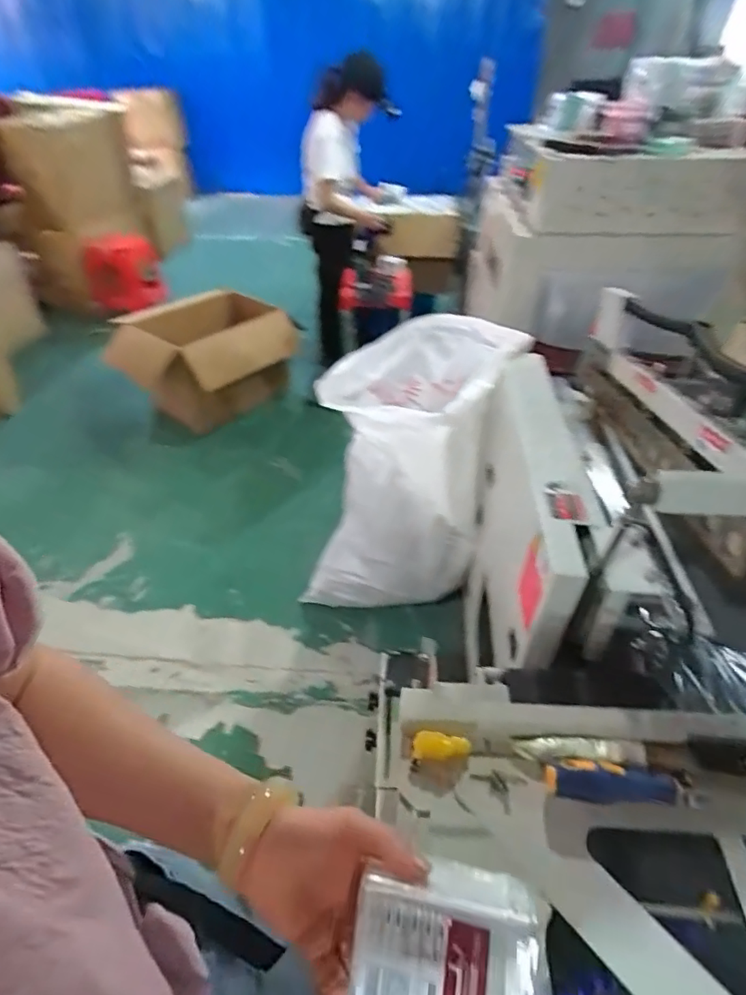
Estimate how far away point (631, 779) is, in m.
0.43
